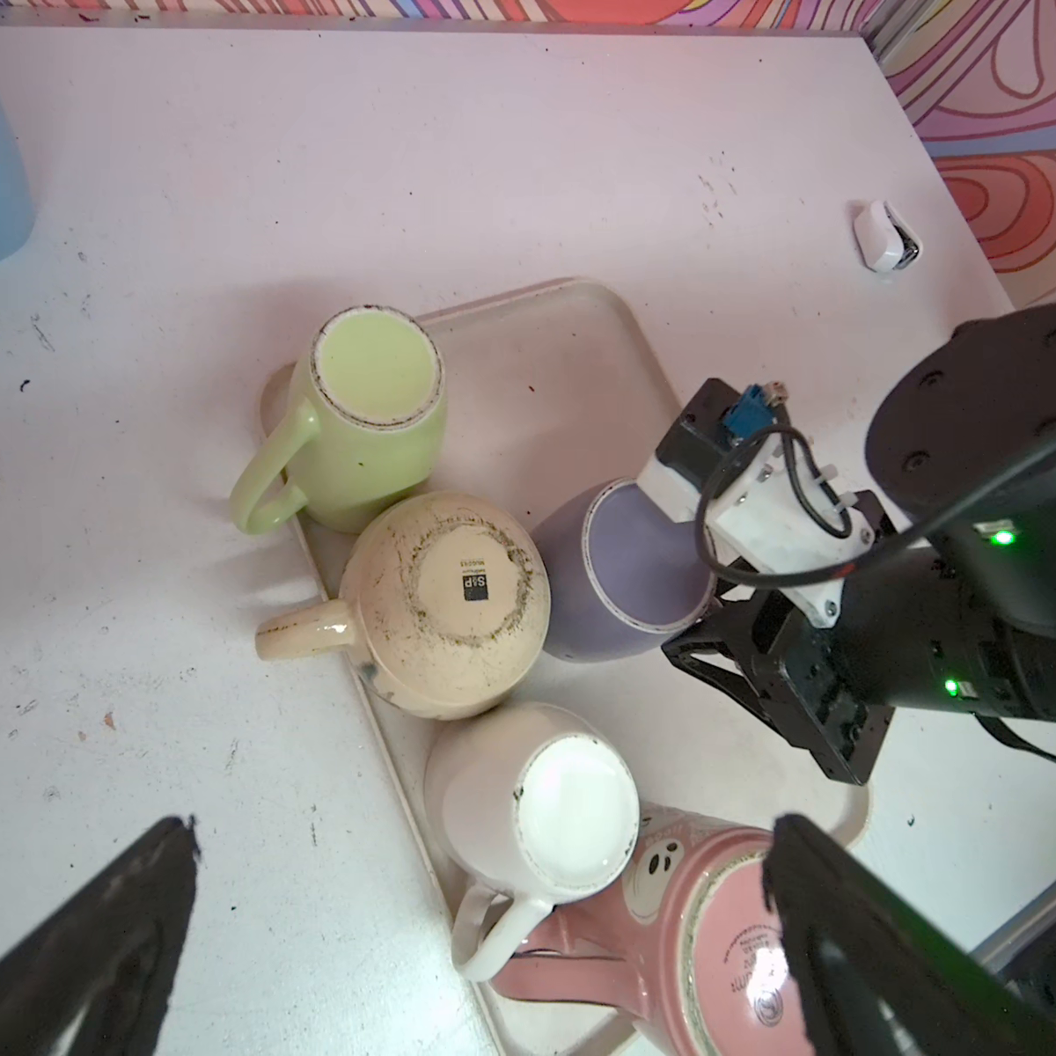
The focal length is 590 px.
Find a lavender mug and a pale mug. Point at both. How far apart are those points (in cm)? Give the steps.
Lavender mug: at (631, 559), depth ≈ 27.5 cm
Pale mug: at (355, 437), depth ≈ 24.7 cm
Difference across the image ≈ 13.2 cm
Depth difference = 27.5 - 24.7 = 2.8 cm
Distance = √(difference across the image² + depth difference²) = √(13.2² + 2.8²) = 13.5 cm
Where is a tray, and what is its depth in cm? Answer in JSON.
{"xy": [561, 401], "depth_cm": 39.8}
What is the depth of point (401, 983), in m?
0.28
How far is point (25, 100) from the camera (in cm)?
35.9
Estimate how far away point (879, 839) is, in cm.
37.4
